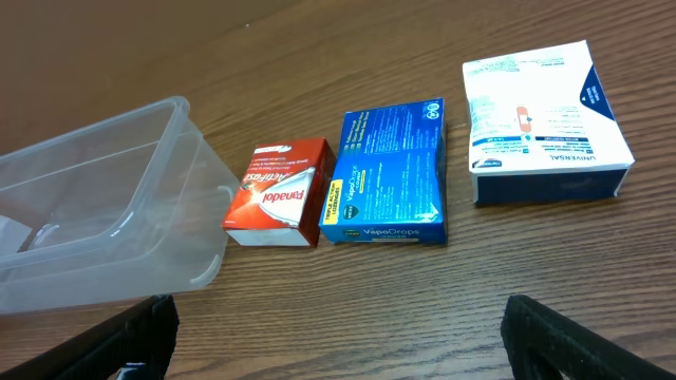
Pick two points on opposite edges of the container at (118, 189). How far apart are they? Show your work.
Physical size ≈ 15.3 cm
Edges: (102, 122), (126, 298)
Size in the image = √((126 - 102)² + (298 - 122)²) = 178 px
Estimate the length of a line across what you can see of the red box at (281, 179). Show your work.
Physical size ≈ 8.9 cm
Edges: (266, 245), (290, 142)
Size in the image = √((290 - 266)² + (245 - 142)²) = 106 px
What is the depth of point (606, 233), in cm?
19.0
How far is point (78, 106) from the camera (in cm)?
64.4
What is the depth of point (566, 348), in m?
0.069
